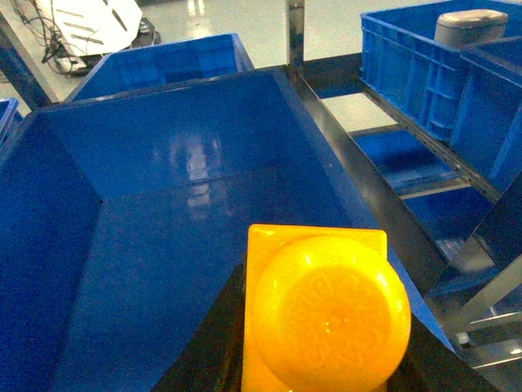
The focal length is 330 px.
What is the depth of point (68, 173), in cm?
47.4
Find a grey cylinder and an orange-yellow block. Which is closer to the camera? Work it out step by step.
Grey cylinder: at (472, 24), depth ≈ 68.6 cm
Orange-yellow block: at (326, 314), depth ≈ 6.1 cm
Depths: 6.1 < 68.6
Closer to the camera: orange-yellow block
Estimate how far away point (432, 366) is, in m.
0.06
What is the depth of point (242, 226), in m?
0.48
